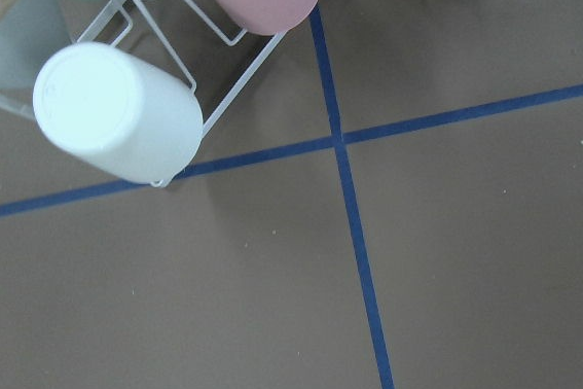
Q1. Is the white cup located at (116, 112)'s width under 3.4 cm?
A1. no

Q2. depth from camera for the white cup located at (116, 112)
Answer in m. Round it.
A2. about 0.24 m

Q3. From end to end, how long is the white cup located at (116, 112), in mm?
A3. about 96 mm

